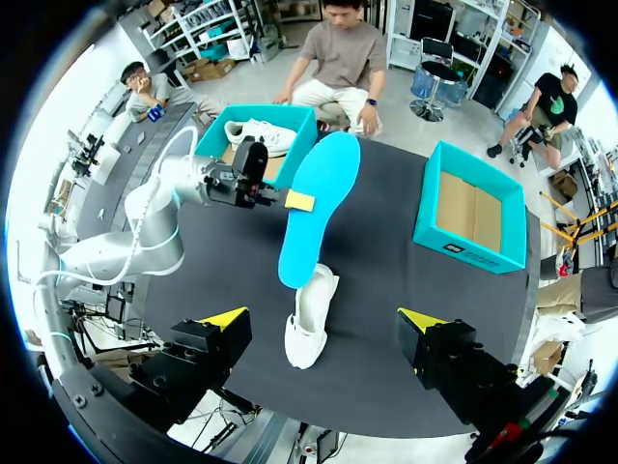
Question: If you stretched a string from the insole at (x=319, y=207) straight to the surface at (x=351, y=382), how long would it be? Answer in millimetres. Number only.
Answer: 503

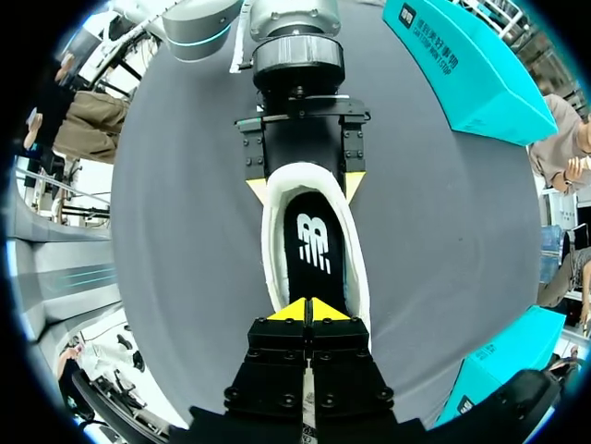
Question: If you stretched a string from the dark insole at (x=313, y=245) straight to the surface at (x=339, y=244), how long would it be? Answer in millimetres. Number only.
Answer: 25

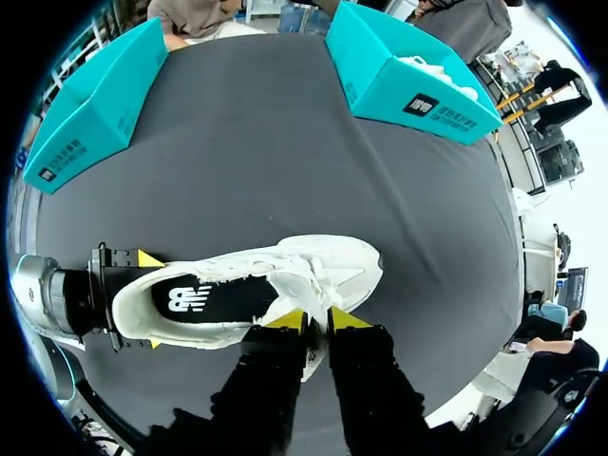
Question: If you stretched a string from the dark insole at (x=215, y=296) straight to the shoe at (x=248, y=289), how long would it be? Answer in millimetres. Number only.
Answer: 39

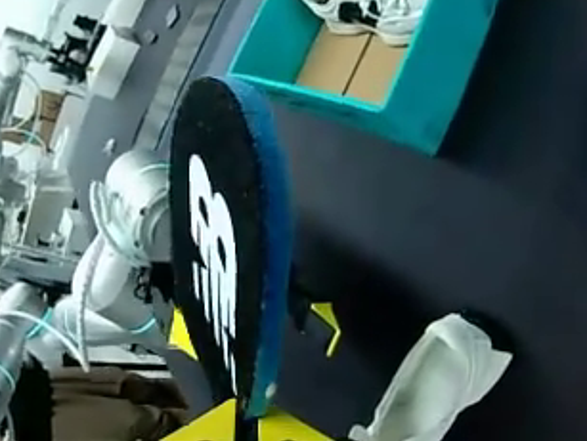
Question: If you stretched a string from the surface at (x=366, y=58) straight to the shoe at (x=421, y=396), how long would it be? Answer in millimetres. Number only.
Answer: 526

